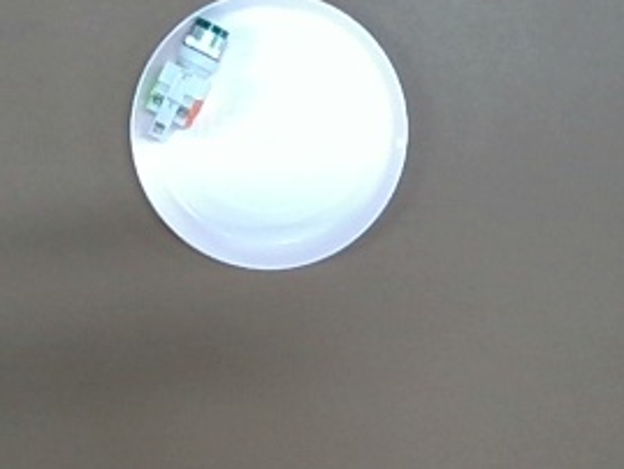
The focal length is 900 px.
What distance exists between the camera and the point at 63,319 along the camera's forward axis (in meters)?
0.63

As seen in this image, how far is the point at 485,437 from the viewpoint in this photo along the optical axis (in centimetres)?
64.9

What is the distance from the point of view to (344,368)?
640 mm

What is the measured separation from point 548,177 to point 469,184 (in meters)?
0.05

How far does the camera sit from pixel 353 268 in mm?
630

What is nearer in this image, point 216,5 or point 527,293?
point 216,5

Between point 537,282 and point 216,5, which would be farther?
point 537,282

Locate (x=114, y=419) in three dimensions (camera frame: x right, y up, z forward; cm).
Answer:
(-14.3, -13.3, 64.3)

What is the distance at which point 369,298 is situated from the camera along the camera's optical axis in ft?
2.08

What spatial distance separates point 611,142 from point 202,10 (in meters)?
0.29

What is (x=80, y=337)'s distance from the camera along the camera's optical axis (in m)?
0.63

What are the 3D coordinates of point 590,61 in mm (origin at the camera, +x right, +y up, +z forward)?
(186, 116, 611)

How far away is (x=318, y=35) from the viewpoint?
0.60 metres

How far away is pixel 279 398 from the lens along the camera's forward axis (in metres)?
0.64

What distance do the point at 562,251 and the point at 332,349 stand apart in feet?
0.57

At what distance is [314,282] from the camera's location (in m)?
0.63

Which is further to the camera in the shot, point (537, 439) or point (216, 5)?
point (537, 439)

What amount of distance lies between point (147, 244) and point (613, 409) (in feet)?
1.14

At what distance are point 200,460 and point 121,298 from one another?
0.13 m

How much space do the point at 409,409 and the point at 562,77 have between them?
9.95 inches

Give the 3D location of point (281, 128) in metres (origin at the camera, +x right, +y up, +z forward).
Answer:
(-0.021, 0.072, 0.611)
